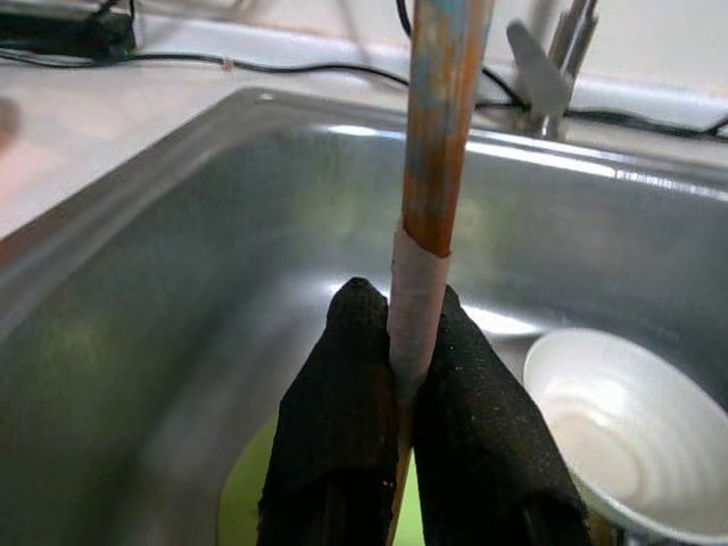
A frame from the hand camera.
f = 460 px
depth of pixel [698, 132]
41.0 cm.
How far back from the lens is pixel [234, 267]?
36.2 cm.
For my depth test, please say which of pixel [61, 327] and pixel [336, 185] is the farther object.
Pixel [336, 185].
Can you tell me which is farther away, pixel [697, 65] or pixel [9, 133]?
Pixel [697, 65].
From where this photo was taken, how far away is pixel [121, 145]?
30.6 cm.
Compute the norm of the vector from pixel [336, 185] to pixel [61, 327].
23.7 cm.
